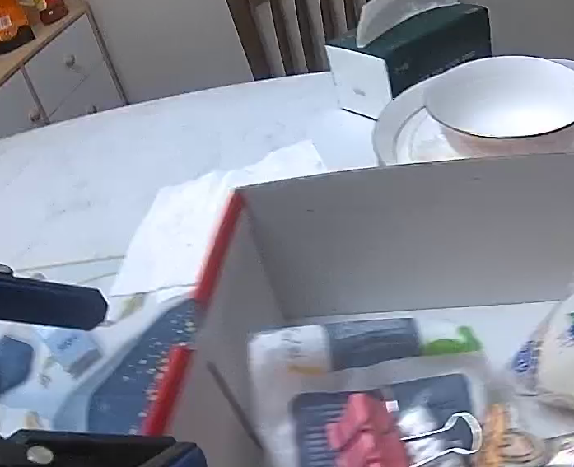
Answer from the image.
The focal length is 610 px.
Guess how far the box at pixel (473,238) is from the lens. 33.7 centimeters
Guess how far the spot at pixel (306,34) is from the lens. 132.4 centimeters
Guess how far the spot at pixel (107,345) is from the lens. 44.4 centimeters
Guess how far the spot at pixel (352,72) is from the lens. 57.0 centimeters
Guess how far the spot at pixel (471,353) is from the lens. 28.9 centimeters
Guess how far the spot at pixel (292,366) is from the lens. 28.8 centimeters
